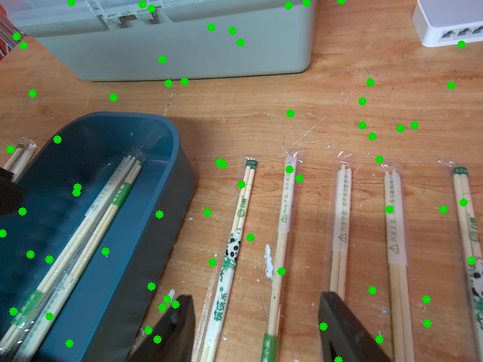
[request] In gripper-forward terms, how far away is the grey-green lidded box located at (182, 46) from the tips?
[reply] 27.7 centimeters
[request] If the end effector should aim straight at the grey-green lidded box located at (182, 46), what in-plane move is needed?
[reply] left: 9.9 centimeters, up: 8.7 centimeters
